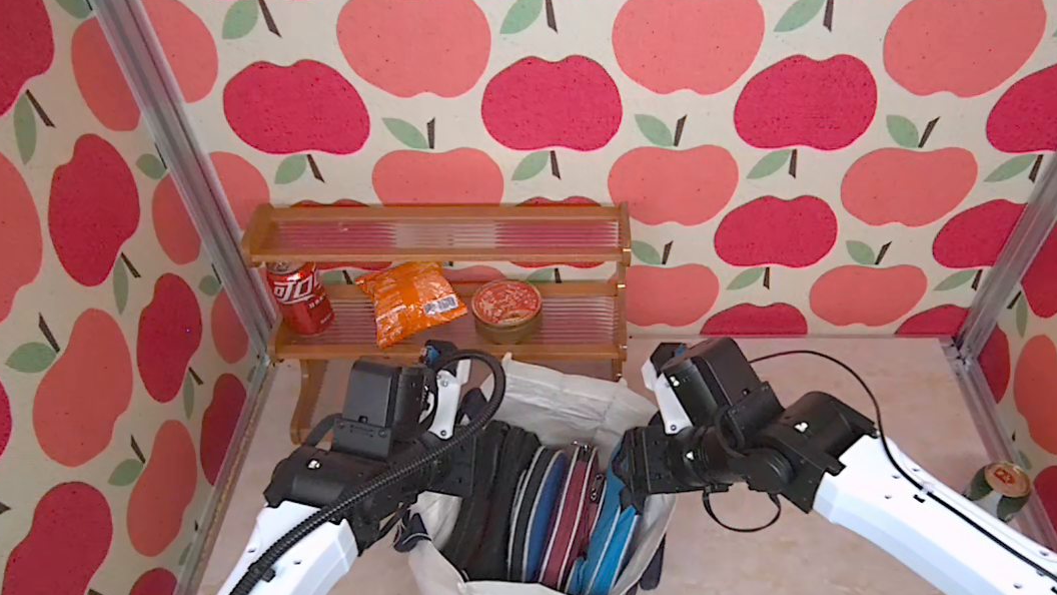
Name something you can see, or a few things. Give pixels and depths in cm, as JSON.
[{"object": "red soda can", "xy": [299, 295], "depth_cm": 96.3}, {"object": "round gold red tin", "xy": [502, 311], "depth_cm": 100.5}, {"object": "orange snack bag", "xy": [409, 299], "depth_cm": 101.2}]
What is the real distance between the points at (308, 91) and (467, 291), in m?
0.323
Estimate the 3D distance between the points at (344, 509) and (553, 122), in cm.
66.6
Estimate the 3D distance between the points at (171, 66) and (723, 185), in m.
0.743
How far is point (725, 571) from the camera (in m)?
0.970
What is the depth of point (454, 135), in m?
0.998
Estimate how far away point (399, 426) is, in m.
0.613
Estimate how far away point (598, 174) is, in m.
1.048
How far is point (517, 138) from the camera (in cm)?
100.6
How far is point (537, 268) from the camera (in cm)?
117.2
